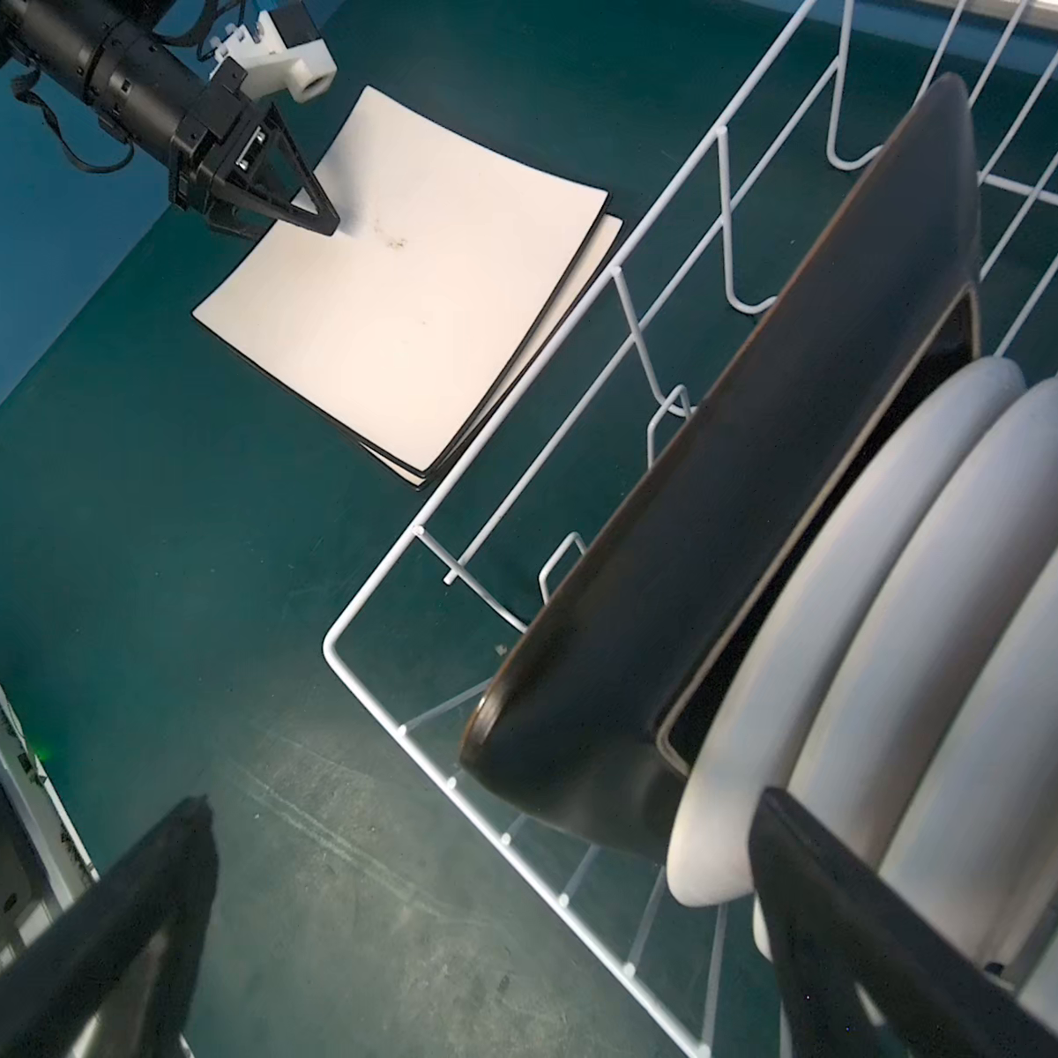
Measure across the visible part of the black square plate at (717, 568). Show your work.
Actual size ≈ 19.6 cm
Edges: (554, 824), (972, 124)
Size in the image = √((972 − 554)² + (824 − 124)²) = 815 px
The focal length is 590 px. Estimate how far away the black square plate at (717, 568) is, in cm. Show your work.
Distance = focal length × actual size / size in the image = 590 × 19.6 / 815 = 14.2 cm
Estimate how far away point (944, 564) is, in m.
0.136
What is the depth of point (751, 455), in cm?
13.4
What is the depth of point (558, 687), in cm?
12.9
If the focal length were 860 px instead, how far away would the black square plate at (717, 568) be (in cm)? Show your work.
Distance = focal length × actual size / size in the image = 860 × 19.6 / 815 = 20.7 cm
